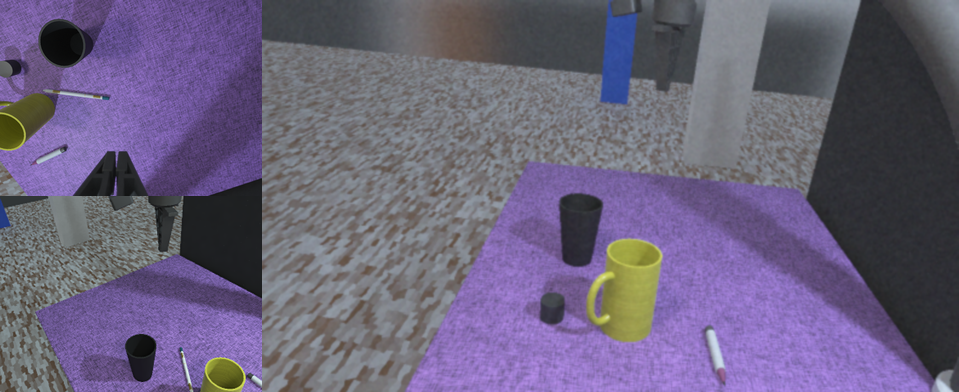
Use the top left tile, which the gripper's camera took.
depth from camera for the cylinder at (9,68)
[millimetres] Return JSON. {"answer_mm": 344}
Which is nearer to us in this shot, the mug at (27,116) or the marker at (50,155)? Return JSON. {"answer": "mug"}
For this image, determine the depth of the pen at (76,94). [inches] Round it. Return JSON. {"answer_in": 15}
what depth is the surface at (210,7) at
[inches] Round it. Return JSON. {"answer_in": 13}
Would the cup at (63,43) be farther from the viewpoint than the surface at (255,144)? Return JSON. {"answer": false}
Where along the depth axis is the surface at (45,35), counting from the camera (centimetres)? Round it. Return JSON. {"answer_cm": 27}
